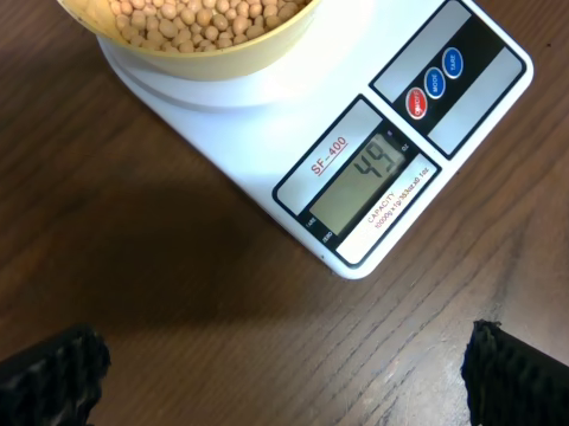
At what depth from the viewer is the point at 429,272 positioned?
187 millimetres

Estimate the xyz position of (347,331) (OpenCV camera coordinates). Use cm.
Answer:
(3.0, 5.7, 18.3)

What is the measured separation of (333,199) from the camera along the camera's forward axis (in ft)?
0.583

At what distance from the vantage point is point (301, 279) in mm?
186

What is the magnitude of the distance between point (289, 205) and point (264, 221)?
0.067ft

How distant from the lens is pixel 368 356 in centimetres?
18.1

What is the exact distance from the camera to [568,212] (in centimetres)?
19.2

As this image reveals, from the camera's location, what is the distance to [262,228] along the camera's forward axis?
190mm

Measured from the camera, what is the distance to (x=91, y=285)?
0.186 m

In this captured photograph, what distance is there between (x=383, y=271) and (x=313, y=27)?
120 millimetres

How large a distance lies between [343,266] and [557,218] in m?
0.115

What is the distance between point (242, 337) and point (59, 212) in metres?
0.110

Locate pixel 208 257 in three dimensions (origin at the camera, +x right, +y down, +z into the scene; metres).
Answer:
(-0.037, 0.022, 0.188)

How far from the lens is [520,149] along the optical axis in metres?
0.196
